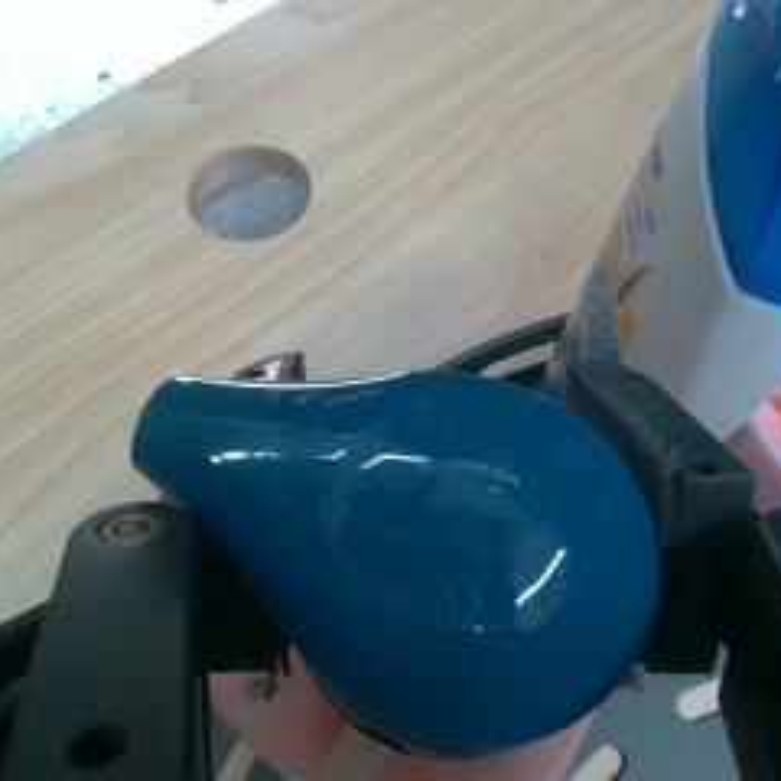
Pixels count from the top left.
In reality, the glossy teal cap at (421,512) is 4.0 cm wide.
